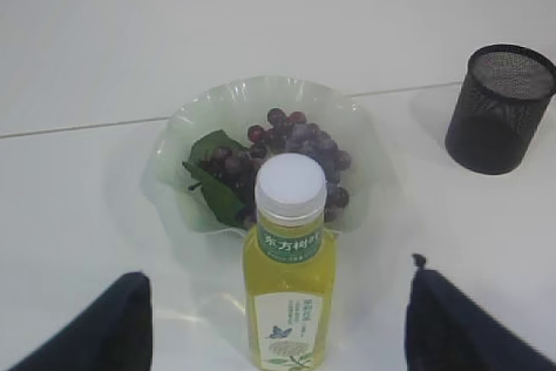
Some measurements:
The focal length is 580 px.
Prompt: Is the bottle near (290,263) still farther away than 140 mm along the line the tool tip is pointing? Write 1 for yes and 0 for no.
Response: 1

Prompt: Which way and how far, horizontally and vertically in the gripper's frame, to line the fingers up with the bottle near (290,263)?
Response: right: 10 mm, then down: 110 mm

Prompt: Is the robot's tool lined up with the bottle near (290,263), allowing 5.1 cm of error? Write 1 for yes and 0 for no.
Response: 0

